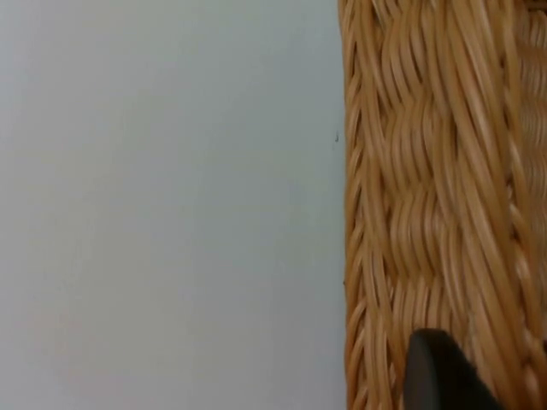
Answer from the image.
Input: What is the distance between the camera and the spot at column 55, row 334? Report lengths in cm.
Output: 21.4
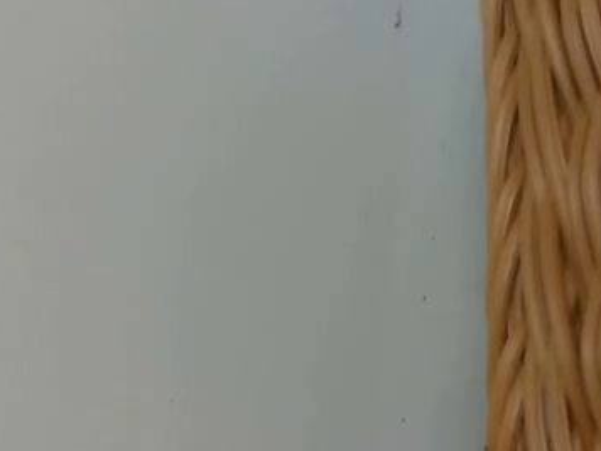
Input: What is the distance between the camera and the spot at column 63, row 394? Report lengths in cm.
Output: 22.8
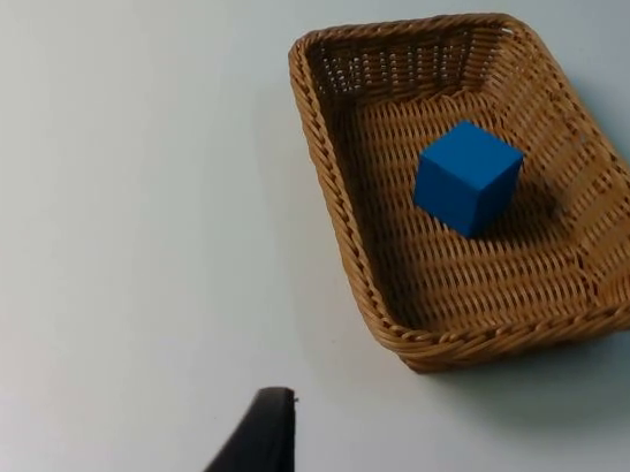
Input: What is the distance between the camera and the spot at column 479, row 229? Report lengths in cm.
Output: 49.6
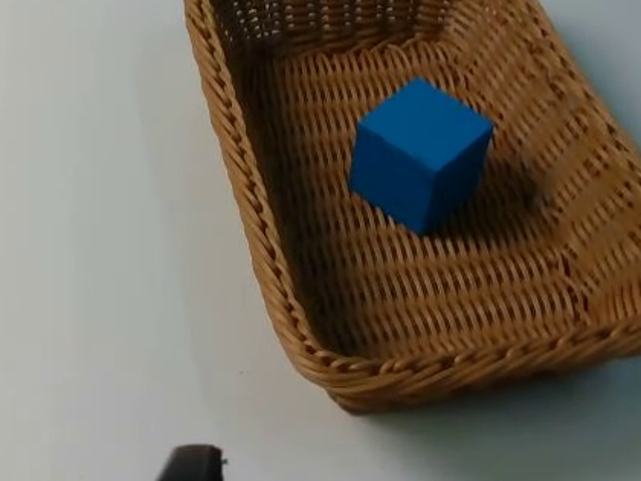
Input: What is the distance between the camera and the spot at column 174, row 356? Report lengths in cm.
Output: 45.5
